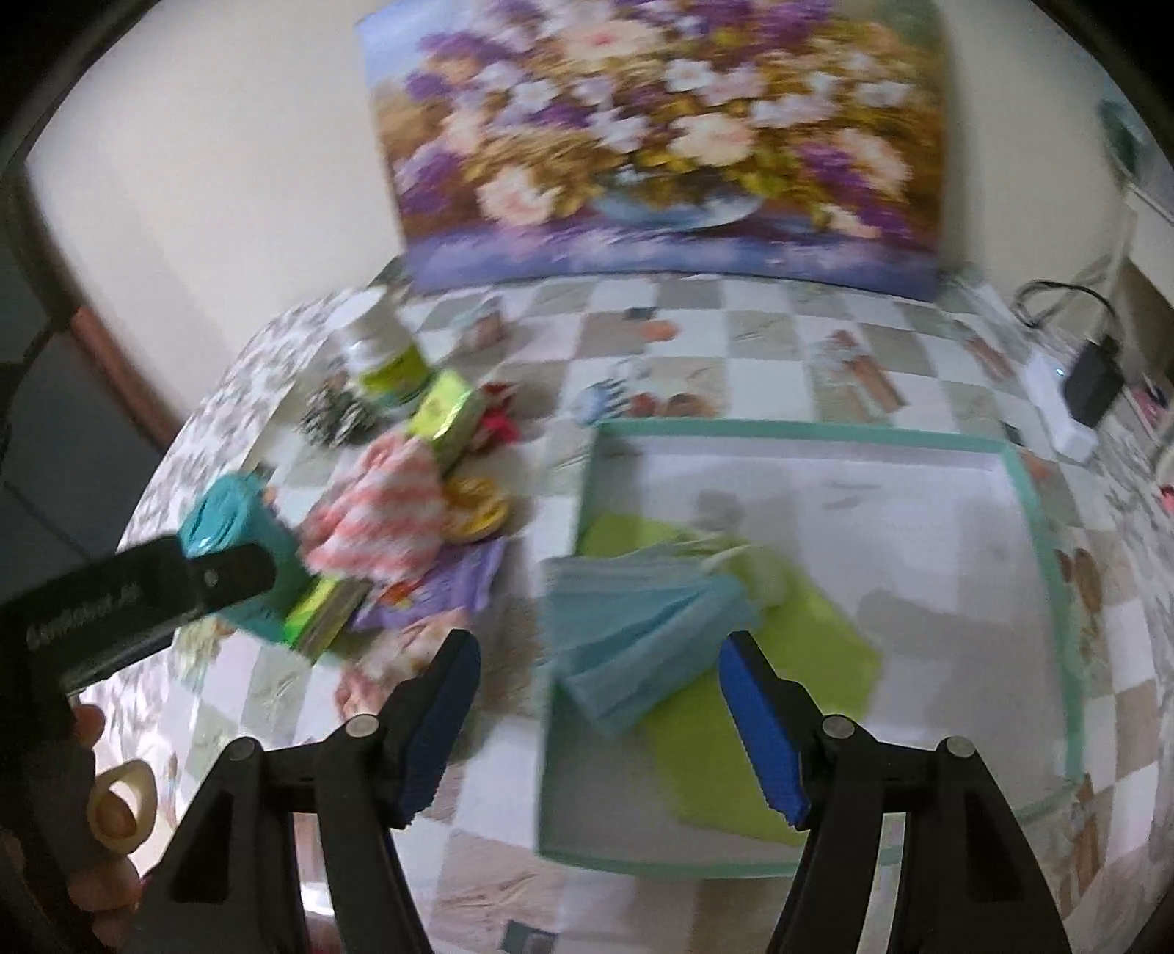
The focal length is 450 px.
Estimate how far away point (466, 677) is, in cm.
10.0
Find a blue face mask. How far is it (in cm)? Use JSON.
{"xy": [633, 627], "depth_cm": 17.8}
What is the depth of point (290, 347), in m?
0.48
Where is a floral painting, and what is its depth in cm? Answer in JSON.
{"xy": [552, 137], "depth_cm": 31.8}
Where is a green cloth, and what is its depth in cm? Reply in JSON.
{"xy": [813, 647], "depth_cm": 19.6}
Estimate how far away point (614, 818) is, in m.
0.17
